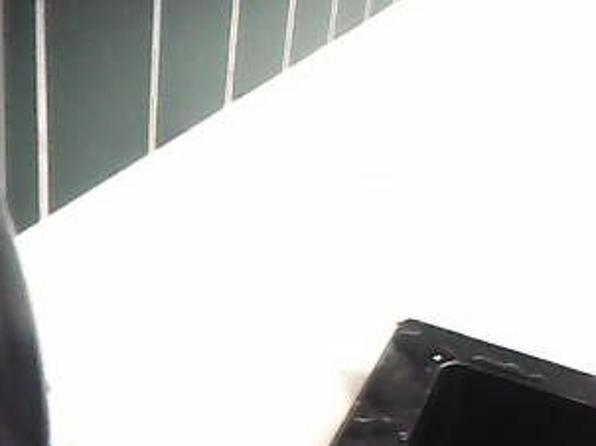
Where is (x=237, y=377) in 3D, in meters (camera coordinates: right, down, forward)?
(-0.024, 0.062, 0.361)

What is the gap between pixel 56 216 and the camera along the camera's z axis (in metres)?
0.34

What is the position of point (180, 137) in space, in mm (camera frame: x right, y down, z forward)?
(-55, -40, 424)

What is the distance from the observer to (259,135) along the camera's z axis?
492mm

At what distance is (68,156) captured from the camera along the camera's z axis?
340mm

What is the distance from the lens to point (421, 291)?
0.44 m

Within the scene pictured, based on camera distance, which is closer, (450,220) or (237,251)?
(237,251)

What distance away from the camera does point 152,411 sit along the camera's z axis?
0.34 meters

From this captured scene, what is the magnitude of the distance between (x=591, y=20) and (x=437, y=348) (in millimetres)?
746

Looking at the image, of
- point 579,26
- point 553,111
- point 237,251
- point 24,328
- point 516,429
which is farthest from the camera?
point 579,26

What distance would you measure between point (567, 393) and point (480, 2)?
739mm

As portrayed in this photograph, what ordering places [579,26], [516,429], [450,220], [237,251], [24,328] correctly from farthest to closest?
[579,26] → [450,220] → [237,251] → [516,429] → [24,328]

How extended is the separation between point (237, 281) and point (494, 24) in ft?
2.04

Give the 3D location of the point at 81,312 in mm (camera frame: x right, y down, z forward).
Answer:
(-86, 36, 361)

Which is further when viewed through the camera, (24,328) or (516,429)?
(516,429)

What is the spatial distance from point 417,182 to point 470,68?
0.903ft

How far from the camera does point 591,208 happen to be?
0.55 metres

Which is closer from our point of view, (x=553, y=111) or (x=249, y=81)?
(x=249, y=81)

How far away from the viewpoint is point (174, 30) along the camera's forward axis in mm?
390

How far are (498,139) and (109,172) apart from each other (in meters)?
0.35

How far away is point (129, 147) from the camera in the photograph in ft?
1.25

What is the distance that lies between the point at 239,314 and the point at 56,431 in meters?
0.10

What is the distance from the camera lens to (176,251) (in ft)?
1.41
